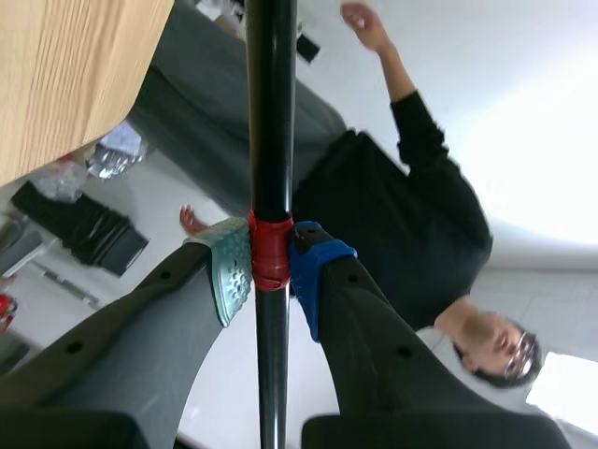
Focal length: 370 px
| true distance the spot at pixel <302, 413> to the spot at pixel <47, 325> (m) | 1.59 |
| viewer distance to the spot at pixel <516, 291> (m) | 2.19 |
| distance from the spot at pixel <41, 141> to the spot at pixel <151, 222> (m) | 1.90 |
| line length the spot at pixel <149, 170> to the spot at pixel <210, 217> (m) | 0.44 |
| camera-to-spot at pixel <149, 170> distance (m) | 2.11 |
| range to the spot at pixel <151, 222> (m) | 2.09 |
| the spot at pixel <47, 325> distance from lens (m) | 1.89 |
